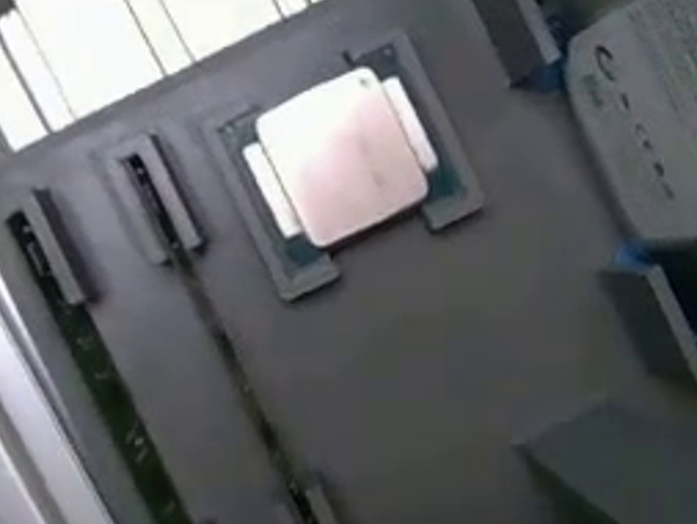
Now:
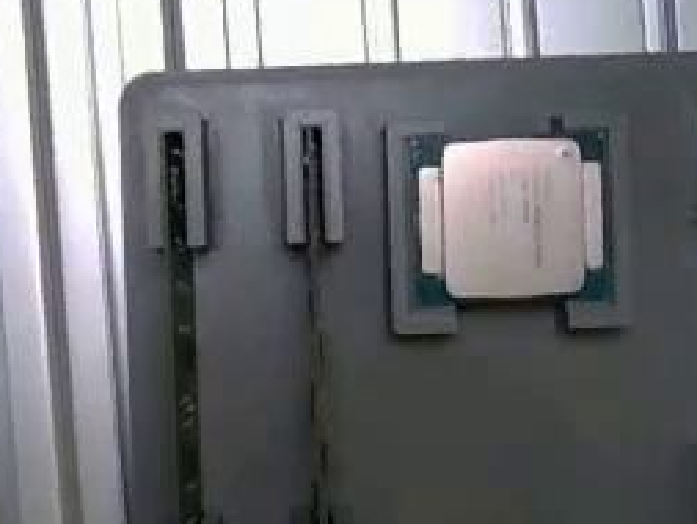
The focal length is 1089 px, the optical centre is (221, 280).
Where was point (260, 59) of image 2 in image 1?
[72, 114]
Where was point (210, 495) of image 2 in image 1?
[193, 506]
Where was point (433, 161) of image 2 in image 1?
[252, 138]
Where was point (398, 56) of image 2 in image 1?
[189, 59]
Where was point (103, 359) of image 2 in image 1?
[50, 431]
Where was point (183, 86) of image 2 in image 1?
[17, 167]
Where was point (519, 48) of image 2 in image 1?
[293, 3]
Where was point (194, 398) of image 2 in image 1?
[139, 431]
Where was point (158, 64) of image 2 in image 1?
out of view
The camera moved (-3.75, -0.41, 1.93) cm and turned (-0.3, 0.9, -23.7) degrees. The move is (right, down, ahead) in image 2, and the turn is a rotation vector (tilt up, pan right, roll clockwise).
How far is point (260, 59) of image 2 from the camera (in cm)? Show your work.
In image 1: (72, 114)
Lens distortion: small
Without the rotation = (72, 114) rotated by (0.3, -0.9, 23.7) degrees = (136, 59)
Disparity in x = 136 − 260 = -124 px
Pixels from centre = 136 − 221 = -85 px
Depth = (focal length × move right − pixels from centre × move ahead) / disparity = (1089 × (-3.75) − (-85) × 1.93) / (-124) = (-4083.75 − (-164.05)) / (-124) = -3919.7 / (-124) = 31.6 cm
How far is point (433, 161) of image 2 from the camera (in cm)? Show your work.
In image 1: (252, 138)
Lens distortion: small
Without the rotation = (252, 138) rotated by (0.3, -0.9, 23.7) degrees = (291, 153)
Disparity in x = 291 − 433 = -142 px
Pixels from centre = 291 − 221 = 70 px
Depth = (focal length × move right − pixels from centre × move ahead) / disparity = (1089 × (-3.75) − 70 × 1.93) / (-142) = (-4083.75 − 135.1) / (-142) = -4218.85 / (-142) = 29.7 cm
